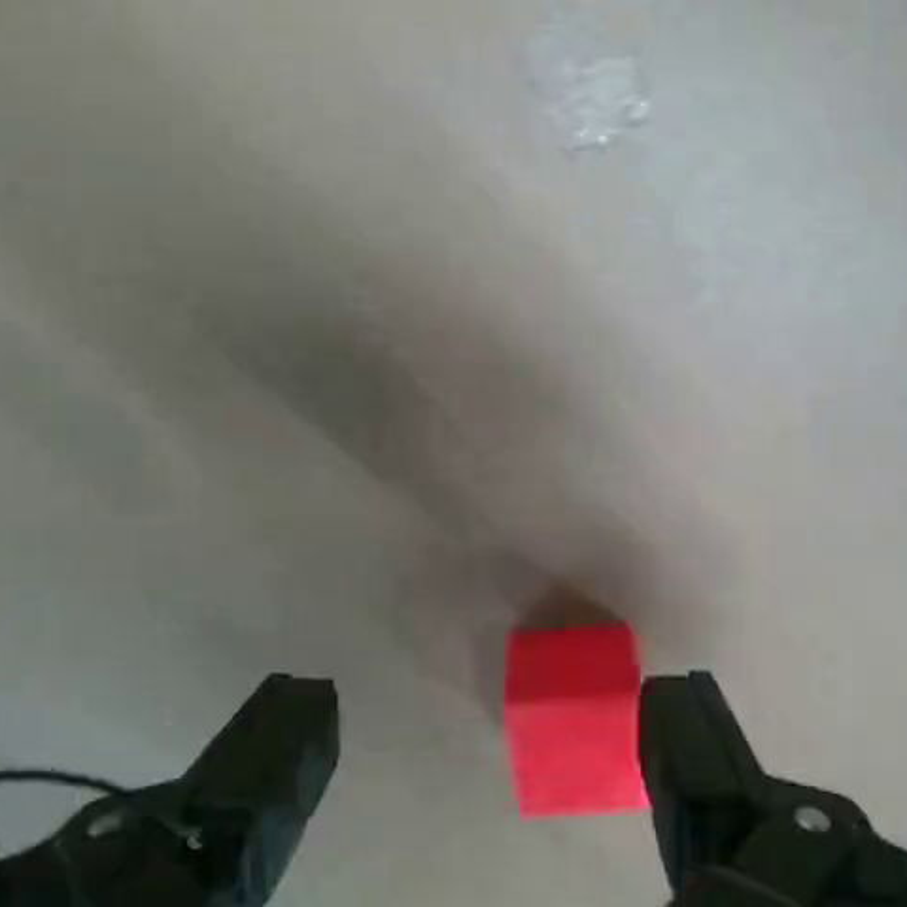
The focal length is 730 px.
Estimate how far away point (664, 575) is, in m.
0.203
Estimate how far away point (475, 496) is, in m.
0.197
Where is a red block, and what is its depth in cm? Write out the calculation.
Location: (569, 679)
Edge pixels: (568, 630), (579, 813)
Apparent span = √((579 − 568)² + (813 − 630)²) = 183 px
True span ≈ 4.6 cm
Depth = focal length × true span ÷ apparent span = 730 × 4.6 ÷ 183 = 18.3 cm
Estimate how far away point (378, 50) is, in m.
0.166
